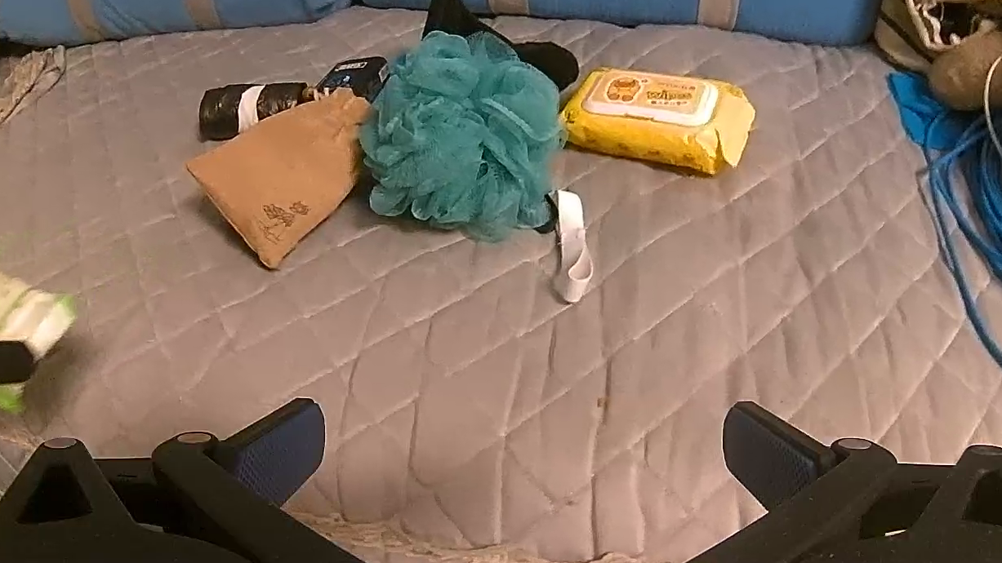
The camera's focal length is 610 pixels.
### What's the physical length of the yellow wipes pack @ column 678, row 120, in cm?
13.5 centimeters.

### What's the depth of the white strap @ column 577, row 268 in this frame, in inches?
14.4 inches.

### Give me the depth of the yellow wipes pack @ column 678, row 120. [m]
0.411 meters.

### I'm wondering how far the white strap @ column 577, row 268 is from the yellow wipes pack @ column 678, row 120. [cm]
13.4 centimeters.

